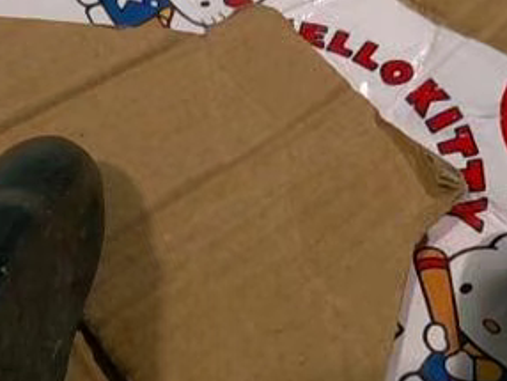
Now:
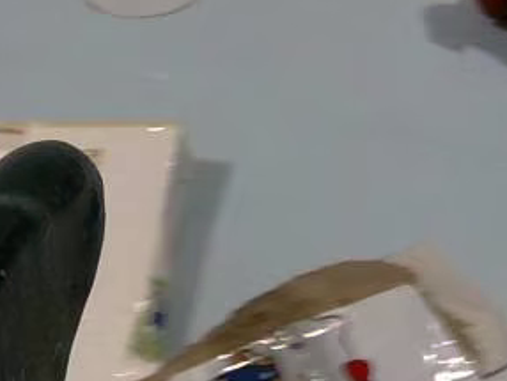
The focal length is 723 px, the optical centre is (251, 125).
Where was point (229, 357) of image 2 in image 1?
moved
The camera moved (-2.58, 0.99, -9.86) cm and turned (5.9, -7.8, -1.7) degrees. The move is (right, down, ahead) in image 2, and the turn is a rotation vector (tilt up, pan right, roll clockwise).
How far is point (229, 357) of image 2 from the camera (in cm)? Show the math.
Match in image 1: it moved, so can't triangulate
Depth by eye ≈ 15.8 cm
